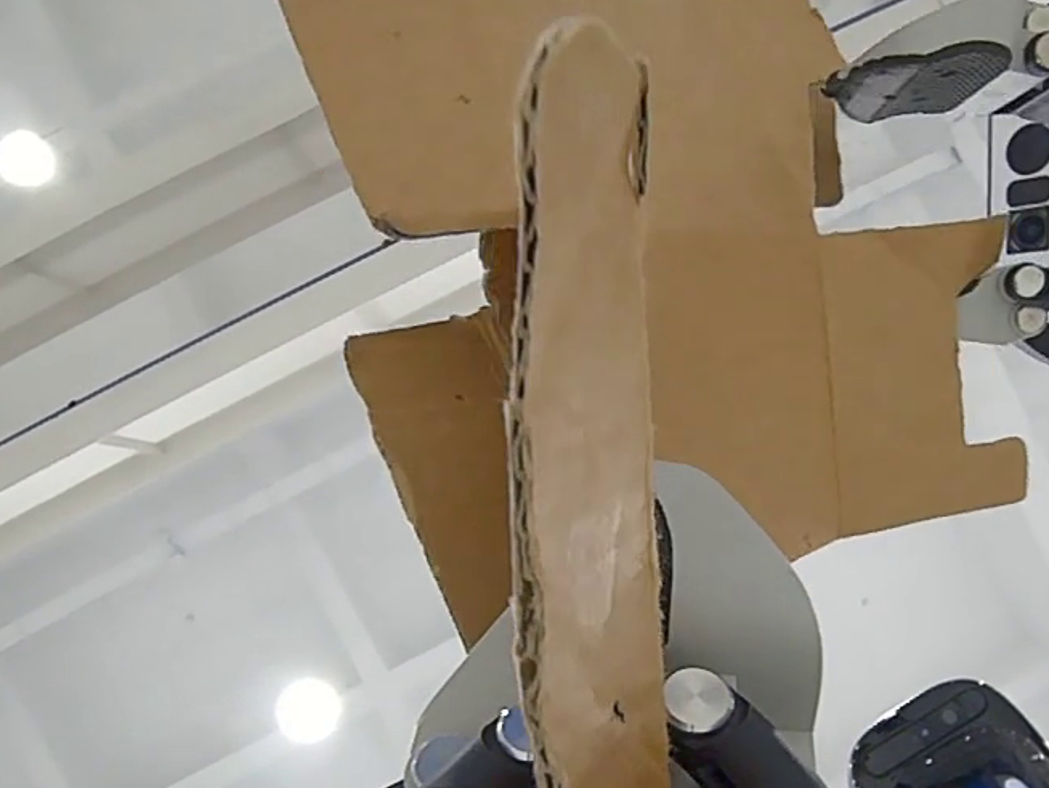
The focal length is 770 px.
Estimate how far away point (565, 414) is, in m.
0.077
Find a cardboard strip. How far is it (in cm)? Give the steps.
Position in the image: (595, 520)
Opposite edges: (509, 516), (657, 510)
Span in pixels = sqrt((657 - 509)**2 + (516 - 510)**2) = 148 px
Real span ~ 1.6 cm
Distance = focal length * real span / span in pixels = 770 * 1.6 / 148 = 8.3 cm
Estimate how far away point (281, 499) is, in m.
3.898
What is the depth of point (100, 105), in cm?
336.7
